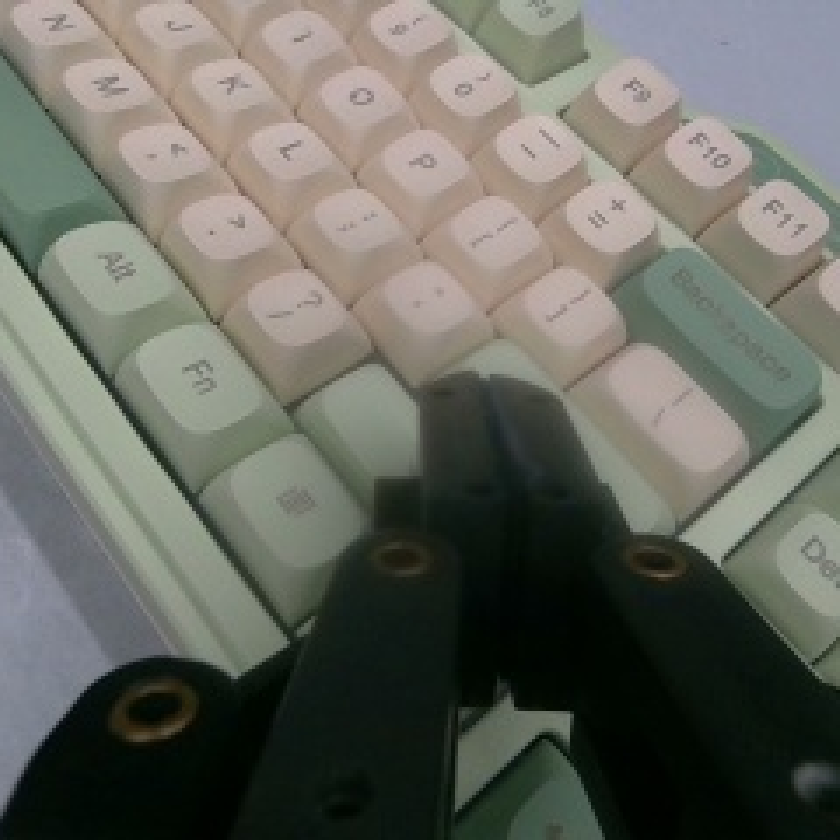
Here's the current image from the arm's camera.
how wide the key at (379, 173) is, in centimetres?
It's about 1.7 centimetres across.

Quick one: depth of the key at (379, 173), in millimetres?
It's 136 millimetres away.

